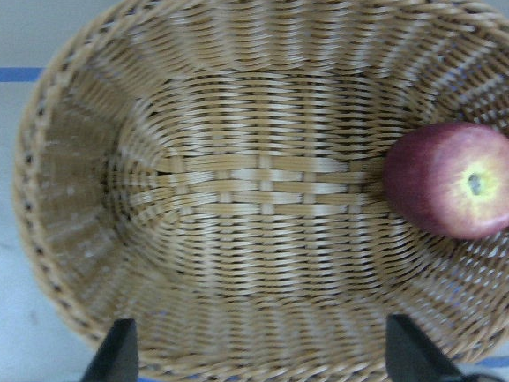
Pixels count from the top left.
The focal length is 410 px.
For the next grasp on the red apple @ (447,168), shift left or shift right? right
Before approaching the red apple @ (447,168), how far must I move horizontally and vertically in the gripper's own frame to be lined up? right 11.6 cm and up 5.4 cm
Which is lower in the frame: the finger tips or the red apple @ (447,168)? the finger tips
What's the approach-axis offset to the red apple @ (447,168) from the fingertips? ~8.7 cm
